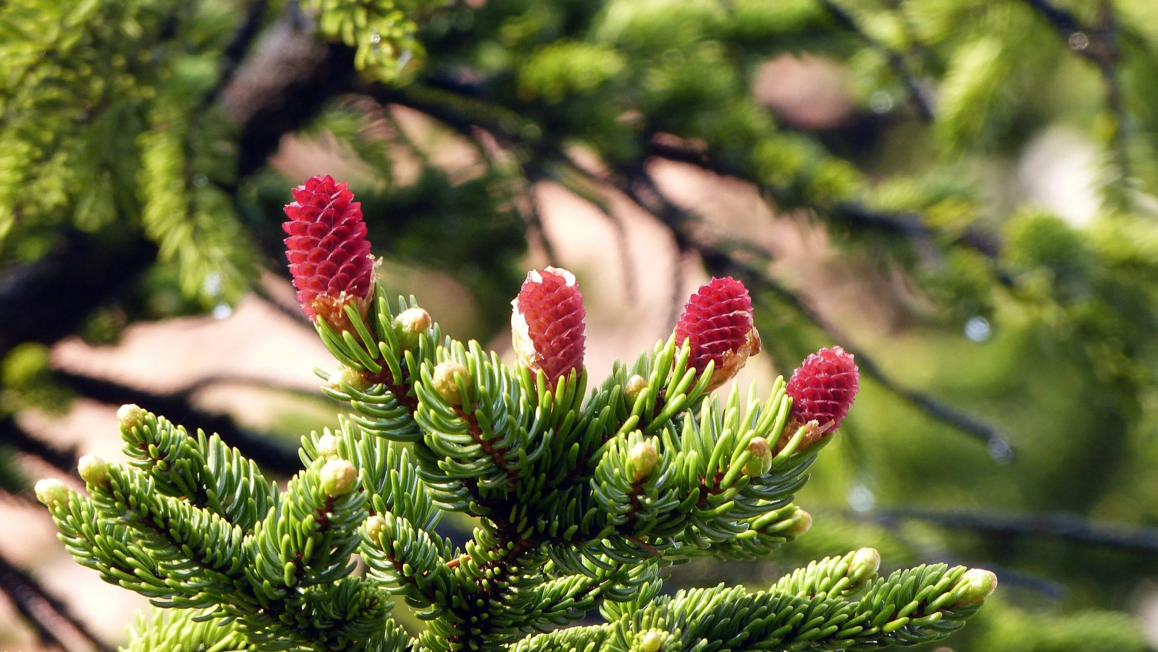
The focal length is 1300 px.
For the red spruce cone at pixel 328,250, the width is 1.2 cm.
The true length of the red spruce cone at pixel 328,250, not its pixel size, is 2.2 cm.
